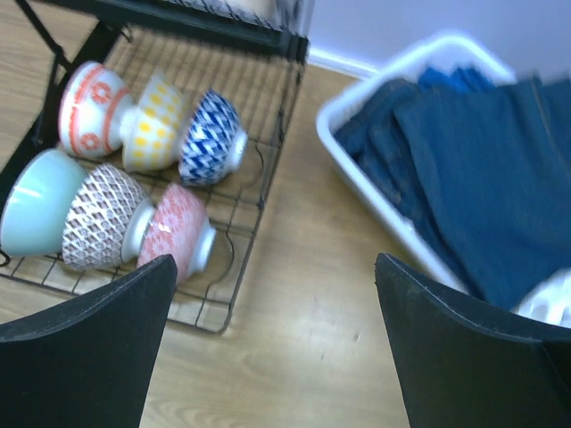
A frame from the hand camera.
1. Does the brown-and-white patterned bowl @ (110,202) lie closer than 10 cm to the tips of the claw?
No.
